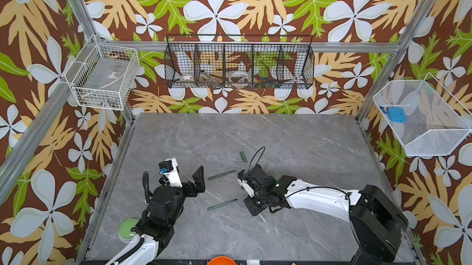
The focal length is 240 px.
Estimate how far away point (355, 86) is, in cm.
112.0
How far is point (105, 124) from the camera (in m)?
1.06
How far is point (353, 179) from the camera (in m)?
1.01
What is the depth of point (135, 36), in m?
0.93
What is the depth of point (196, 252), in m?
0.83
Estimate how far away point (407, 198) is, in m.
0.93
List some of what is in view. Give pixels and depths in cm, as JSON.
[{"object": "black wire basket", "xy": [196, 62], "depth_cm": 98.5}, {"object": "blue object in basket", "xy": [396, 113], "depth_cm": 87.2}]
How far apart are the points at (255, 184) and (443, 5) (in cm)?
83.9
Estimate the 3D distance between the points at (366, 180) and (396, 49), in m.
0.54
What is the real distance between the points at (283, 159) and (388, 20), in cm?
65.7
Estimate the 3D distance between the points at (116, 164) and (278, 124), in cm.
79.2
